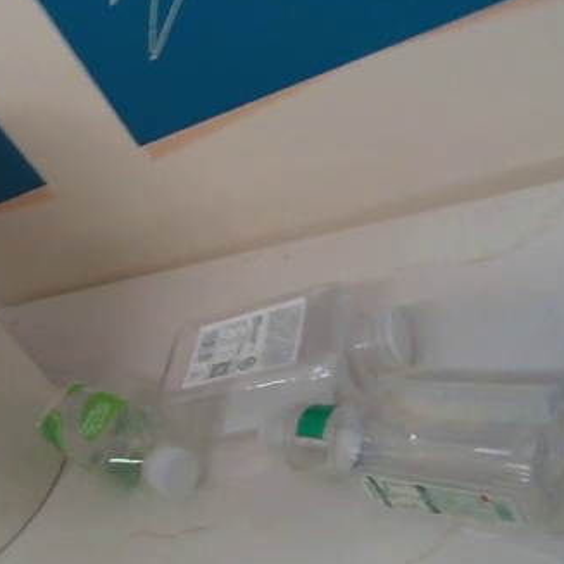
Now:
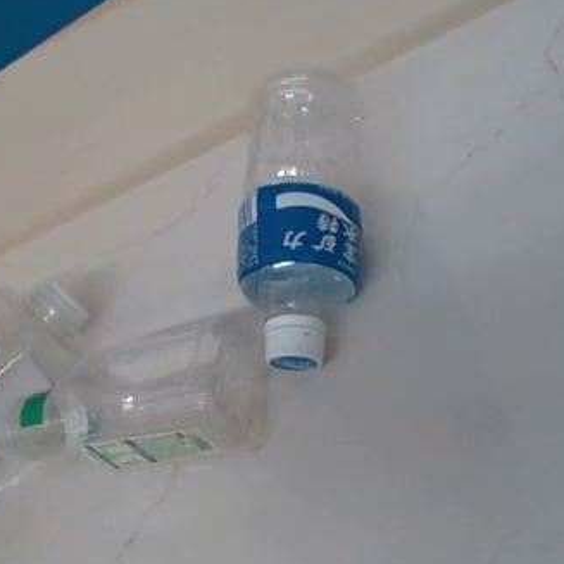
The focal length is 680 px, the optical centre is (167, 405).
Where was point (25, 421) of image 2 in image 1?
[301, 431]
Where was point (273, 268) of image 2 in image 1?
out of view
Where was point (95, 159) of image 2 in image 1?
[415, 168]
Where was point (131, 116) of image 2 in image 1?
[473, 131]
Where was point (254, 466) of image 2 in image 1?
[554, 552]
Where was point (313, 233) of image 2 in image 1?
out of view
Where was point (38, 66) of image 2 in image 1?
[391, 64]
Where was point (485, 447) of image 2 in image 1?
out of view
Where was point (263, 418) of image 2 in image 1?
out of view
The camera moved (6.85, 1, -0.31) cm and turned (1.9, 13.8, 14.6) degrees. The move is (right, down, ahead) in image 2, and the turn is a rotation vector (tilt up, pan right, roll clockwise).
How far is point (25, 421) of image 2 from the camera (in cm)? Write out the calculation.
Match in image 1: (301, 431)
Lens distortion: small
Corrected for the turn = (301, 431) rotated by (-1.9, -13.8, -14.6) degrees = (142, 439)
Parallax in x = 142 - 25 = 117 px
Pixels from centre = 142 - 167 = -25 px
Depth = (focal length · move right - pixels from centre · move ahead) / parallax = (680 · 6.85 - (-25) · (-0.31)) / 117 = (4658 - 7.75) / 117 = 4650.25 / 117 = 39.7 cm
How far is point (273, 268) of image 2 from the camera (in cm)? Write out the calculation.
Match in image 1: out of view, so can't triangulate
Depth ≈ 33.8 cm
